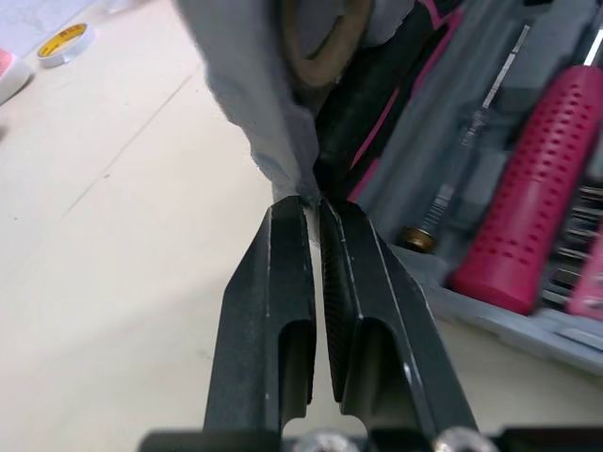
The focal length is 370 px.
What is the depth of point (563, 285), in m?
0.110
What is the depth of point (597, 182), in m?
0.126
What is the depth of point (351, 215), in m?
0.077
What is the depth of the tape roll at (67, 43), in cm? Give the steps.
Real span ≈ 8.8 cm
Edge pixels: (40, 63), (90, 27)
Span in the image = sqrt((90 - 40)^2 + (63 - 27)^2) = 62 px
Distance from the camera = focal length * real span / span in the image = 370 * 8.8 / 62 = 52.5 cm
